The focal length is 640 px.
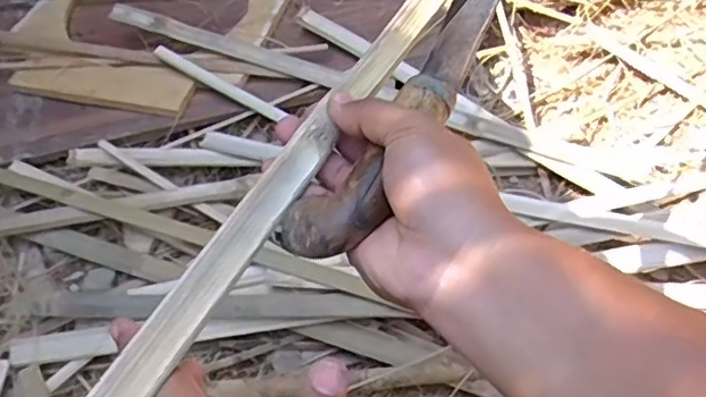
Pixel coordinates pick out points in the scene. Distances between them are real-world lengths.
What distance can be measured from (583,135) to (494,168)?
15.8 cm

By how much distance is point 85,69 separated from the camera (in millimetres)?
1088

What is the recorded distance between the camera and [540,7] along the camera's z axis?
3.924 feet

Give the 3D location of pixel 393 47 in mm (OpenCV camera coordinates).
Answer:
(25, -92, 387)

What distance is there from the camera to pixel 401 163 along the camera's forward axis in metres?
0.302

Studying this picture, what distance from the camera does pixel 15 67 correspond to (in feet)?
3.629

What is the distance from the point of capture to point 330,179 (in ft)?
1.184

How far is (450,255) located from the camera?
11.25 inches

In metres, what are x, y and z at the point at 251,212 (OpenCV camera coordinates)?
(-0.051, 0.007, 0.326)

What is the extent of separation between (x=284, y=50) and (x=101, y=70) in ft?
1.007

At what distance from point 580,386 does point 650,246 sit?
63.6cm

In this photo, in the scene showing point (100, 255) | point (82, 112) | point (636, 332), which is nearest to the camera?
point (636, 332)

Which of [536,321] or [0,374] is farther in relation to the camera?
[0,374]

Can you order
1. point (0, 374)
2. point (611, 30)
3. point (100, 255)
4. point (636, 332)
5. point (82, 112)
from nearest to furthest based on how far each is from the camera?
1. point (636, 332)
2. point (0, 374)
3. point (100, 255)
4. point (82, 112)
5. point (611, 30)

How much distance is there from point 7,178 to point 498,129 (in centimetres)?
74.3

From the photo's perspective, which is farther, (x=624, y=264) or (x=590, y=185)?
(x=590, y=185)

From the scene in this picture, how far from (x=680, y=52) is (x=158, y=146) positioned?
937 mm

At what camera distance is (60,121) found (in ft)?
3.425

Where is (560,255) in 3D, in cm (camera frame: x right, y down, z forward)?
(9.1, 2.5, 28.0)

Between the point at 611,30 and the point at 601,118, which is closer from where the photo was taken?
the point at 601,118

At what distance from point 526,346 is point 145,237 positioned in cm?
74.4

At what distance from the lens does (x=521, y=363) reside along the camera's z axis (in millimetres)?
281

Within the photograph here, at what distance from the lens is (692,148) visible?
103.4cm
